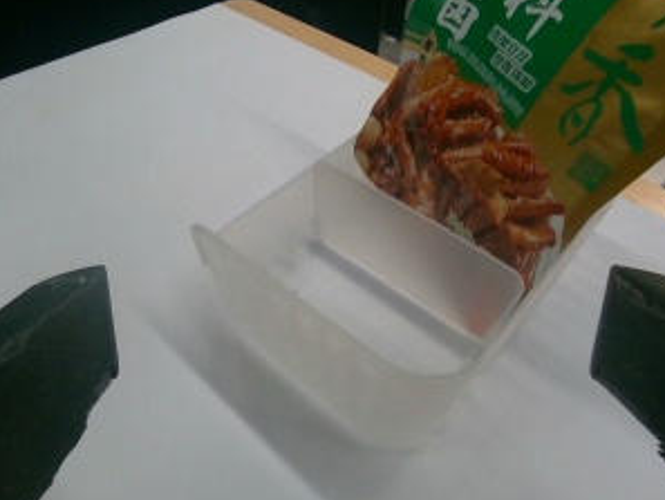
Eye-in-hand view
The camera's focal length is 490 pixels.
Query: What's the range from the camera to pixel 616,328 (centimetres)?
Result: 8.4
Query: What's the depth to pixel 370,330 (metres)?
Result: 0.271
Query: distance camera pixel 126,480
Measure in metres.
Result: 0.215
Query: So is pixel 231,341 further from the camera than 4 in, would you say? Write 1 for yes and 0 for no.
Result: 1
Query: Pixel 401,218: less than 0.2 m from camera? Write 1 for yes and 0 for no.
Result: 0
